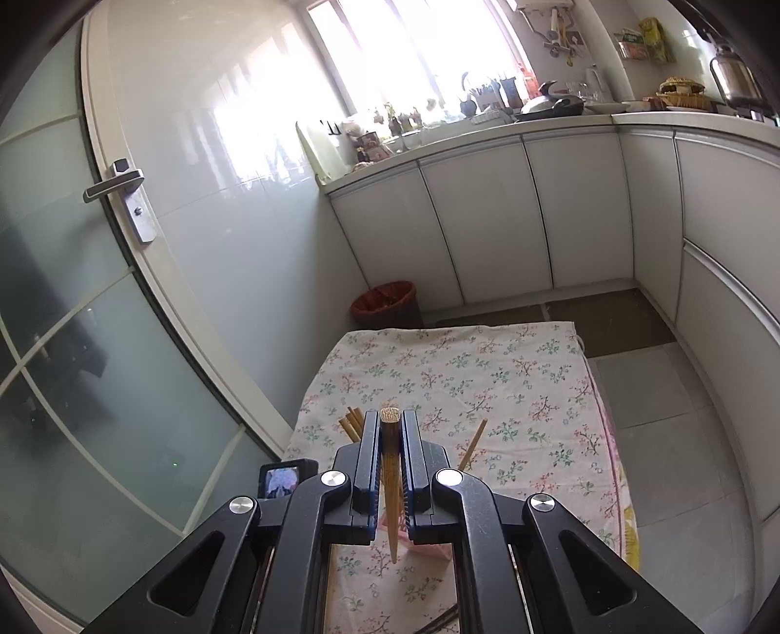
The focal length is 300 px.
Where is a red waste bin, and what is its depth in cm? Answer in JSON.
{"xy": [394, 311], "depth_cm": 103.4}
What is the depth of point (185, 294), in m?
0.42
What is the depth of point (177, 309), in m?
0.40
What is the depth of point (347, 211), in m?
1.11
